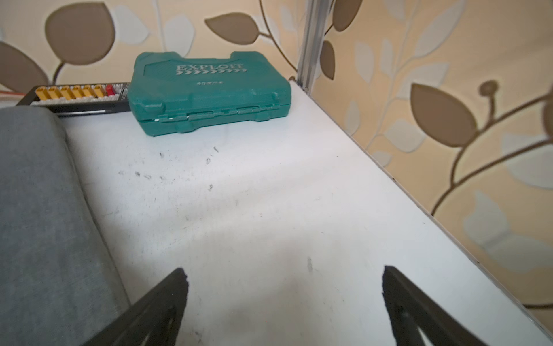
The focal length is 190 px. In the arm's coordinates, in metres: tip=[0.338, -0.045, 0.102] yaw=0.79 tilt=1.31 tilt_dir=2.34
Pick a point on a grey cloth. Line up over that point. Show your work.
Grey cloth: at (62, 291)
Spot straight below the gripper: (267, 333)
Offset right in the picture ≈ -0.156 m
Offset up in the picture ≈ 0.013 m
Picture right, in the arm's axes = (cos(yaw), sin(yaw)) = (cos(0.79), sin(0.79)) = (0.704, 0.710)
Picture up, in the arm's axes = (-sin(yaw), cos(yaw)) = (-0.710, 0.704)
Move = offset right × picture right + offset up × picture up = -0.156 × (0.704, 0.710) + 0.013 × (-0.710, 0.704) = (-0.119, -0.102) m
Goal = tip + move = (0.338, -0.045) + (-0.119, -0.102) = (0.219, -0.147) m
Distance to move = √((-0.119)² + (-0.102)²) = 0.157 m
Lined up before the move (within 0.02 m)? 0.157 ≥ 0.02, so no
